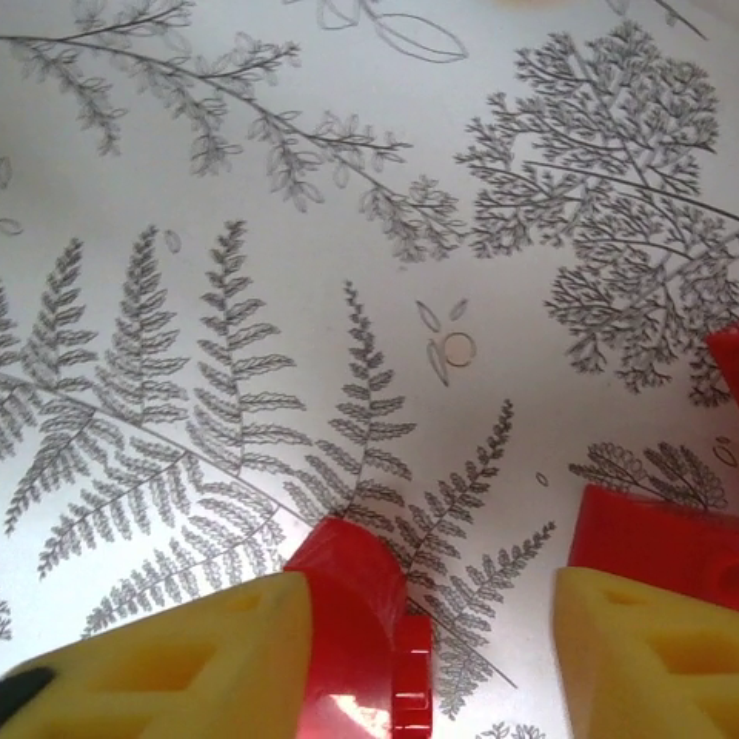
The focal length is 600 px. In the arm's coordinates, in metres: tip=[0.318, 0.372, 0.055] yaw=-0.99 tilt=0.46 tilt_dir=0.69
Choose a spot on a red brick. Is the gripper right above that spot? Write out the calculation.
Red brick: at (347, 591)
Where the gripper would land: (439, 533)
Error right in the picture: about -0.014 m
Error up in the picture: about -0.001 m
Picture right, in the arm's axes = (cos(yaw), sin(yaw)) = (cos(-0.99), sin(-0.99)) = (0.549, -0.836)
Picture up, in the arm's axes = (-sin(yaw), cos(yaw)) = (0.836, 0.549)
Move = error right * picture right + error up * picture up = -0.014 * (0.549, -0.836) + (-0.001) * (0.836, 0.549) = (-0.009, 0.011) m
Goal = tip + move = (0.318, 0.372) + (-0.009, 0.011) = (0.309, 0.383) m
Length of the move = sqrt((-0.009)^2 + 0.011^2) = 0.014 m
Lined up (within 0.02 m)? 0.014 < 0.02, so yes
